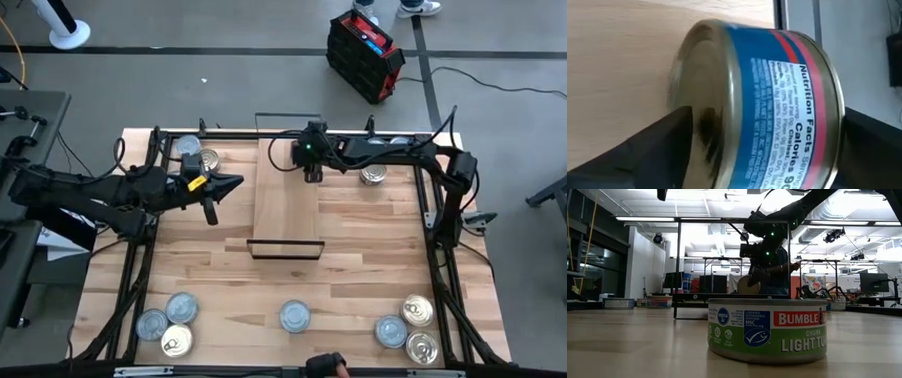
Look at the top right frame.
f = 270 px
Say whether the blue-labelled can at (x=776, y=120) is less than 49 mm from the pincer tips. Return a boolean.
True
